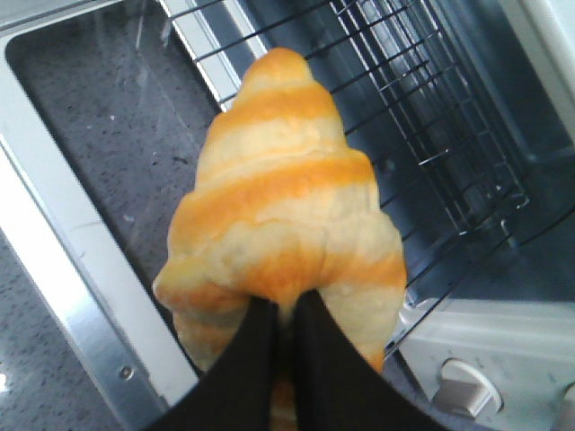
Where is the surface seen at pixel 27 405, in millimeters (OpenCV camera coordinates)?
(-129, 101, 224)

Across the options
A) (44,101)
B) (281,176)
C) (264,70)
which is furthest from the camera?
(44,101)

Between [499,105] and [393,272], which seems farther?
[499,105]

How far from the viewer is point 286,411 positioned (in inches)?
4.18

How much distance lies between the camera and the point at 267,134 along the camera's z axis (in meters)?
0.126

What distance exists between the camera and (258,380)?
2.92 inches

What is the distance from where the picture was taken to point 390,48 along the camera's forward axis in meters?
0.363

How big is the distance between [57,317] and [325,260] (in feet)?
0.521

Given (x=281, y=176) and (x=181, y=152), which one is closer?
(x=281, y=176)

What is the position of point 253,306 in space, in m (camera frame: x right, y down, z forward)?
(-0.007, 0.024, 0.104)

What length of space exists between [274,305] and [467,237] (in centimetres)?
28.1

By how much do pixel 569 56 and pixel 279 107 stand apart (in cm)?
9.6

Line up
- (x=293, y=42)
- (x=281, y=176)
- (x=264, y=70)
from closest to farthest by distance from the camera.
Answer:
(x=281, y=176) → (x=264, y=70) → (x=293, y=42)

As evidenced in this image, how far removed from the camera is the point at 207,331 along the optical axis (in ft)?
0.407

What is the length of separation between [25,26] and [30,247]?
0.114 metres

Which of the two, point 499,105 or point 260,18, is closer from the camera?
point 260,18

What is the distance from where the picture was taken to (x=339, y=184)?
0.124 meters

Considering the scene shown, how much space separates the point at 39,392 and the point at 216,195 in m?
0.179

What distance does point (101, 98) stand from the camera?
0.270 metres

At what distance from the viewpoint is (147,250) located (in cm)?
26.3

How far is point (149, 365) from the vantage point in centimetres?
23.1

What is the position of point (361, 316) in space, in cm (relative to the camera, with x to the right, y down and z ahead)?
(2.2, 3.1, 12.5)

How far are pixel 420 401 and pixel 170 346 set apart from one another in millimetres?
202
